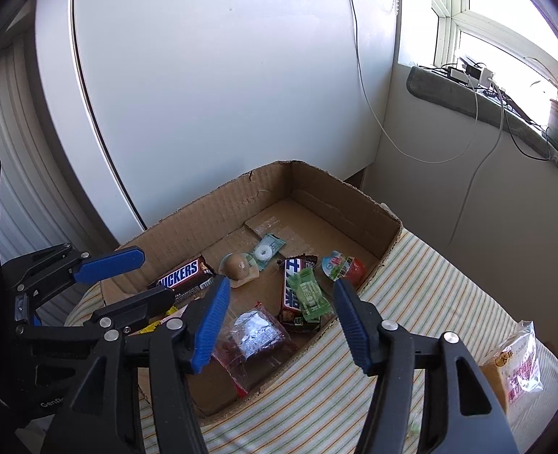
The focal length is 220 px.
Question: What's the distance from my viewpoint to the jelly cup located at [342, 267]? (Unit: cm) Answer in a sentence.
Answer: From the lens, the jelly cup located at [342, 267] is about 20.8 cm away.

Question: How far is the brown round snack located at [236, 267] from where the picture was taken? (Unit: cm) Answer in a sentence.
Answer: Looking through the camera, the brown round snack located at [236, 267] is about 22.1 cm away.

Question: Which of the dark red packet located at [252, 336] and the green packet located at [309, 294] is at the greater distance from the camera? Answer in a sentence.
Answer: Of the dark red packet located at [252, 336] and the green packet located at [309, 294], the one farther from the camera is the green packet.

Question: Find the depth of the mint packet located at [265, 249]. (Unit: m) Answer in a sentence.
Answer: The z-distance from the camera to the mint packet located at [265, 249] is 0.245 m.

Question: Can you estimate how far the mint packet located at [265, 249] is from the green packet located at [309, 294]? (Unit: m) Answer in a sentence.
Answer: The green packet located at [309, 294] and the mint packet located at [265, 249] are 0.079 m apart.

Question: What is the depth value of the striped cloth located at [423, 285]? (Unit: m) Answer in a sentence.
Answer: From the viewpoint of this photo, the striped cloth located at [423, 285] is 0.212 m away.

